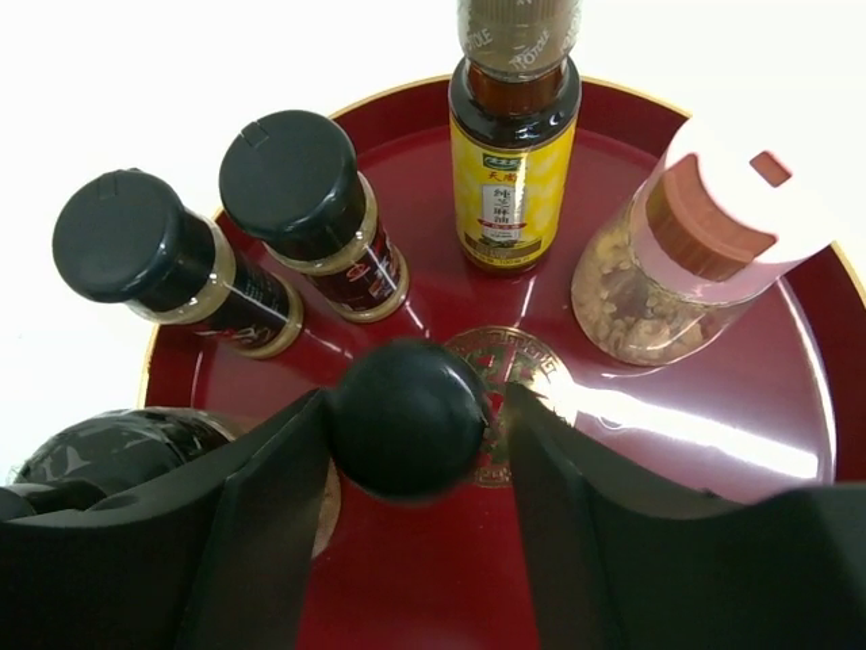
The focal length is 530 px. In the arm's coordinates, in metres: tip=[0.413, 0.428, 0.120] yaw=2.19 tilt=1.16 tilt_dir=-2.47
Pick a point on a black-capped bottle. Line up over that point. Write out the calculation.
Black-capped bottle: at (406, 431)
Where the gripper would land: (417, 398)
Gap right in the picture ≈ 0.000 m
Gap up in the picture ≈ -0.011 m
Picture right, in the arm's axes = (cos(yaw), sin(yaw)) = (cos(2.19), sin(2.19)) = (-0.580, 0.814)
Picture up, in the arm's axes = (-sin(yaw), cos(yaw)) = (-0.814, -0.580)
Move = gap right · picture right + gap up · picture up = 0.000 · (-0.580, 0.814) + (-0.011) · (-0.814, -0.580) = (0.009, 0.006) m
Target = tip + move = (0.413, 0.428) + (0.009, 0.006) = (0.422, 0.434) m
Distance to move = √(0.009² + 0.006²) = 0.011 m
Lined up before the move (within 0.02 m)? 0.011 < 0.02, so yes
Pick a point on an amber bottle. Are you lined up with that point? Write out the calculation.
Amber bottle: at (514, 176)
Where the gripper would land: (417, 398)
Gap right in the picture ≈ 0.030 m
Gap up in the picture ≈ 0.066 m
Picture right, in the arm's axes = (cos(yaw), sin(yaw)) = (cos(2.19), sin(2.19)) = (-0.580, 0.814)
Picture up, in the arm's axes = (-sin(yaw), cos(yaw)) = (-0.814, -0.580)
Move = gap right · picture right + gap up · picture up = 0.030 · (-0.580, 0.814) + 0.066 · (-0.814, -0.580) = (-0.071, -0.014) m
Target = tip + move = (0.413, 0.428) + (-0.071, -0.014) = (0.342, 0.414) m
Distance to move = √((-0.071)² + (-0.014)²) = 0.072 m
Lined up (within 0.02 m)? 0.072 ≥ 0.02, so no
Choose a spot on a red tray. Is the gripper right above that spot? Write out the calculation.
Red tray: at (663, 454)
Where the gripper would land: (417, 398)
Gap right in the picture ≈ 0.090 m
Gap up in the picture ≈ -0.012 m
Picture right, in the arm's axes = (cos(yaw), sin(yaw)) = (cos(2.19), sin(2.19)) = (-0.580, 0.814)
Picture up, in the arm's axes = (-sin(yaw), cos(yaw)) = (-0.814, -0.580)
Move = gap right · picture right + gap up · picture up = 0.090 · (-0.580, 0.814) + (-0.012) · (-0.814, -0.580) = (-0.042, 0.080) m
Target = tip + move = (0.413, 0.428) + (-0.042, 0.080) = (0.371, 0.508) m
Distance to move = √((-0.042)² + 0.080²) = 0.090 m
Lined up (within 0.02 m)? 0.090 ≥ 0.02, so no
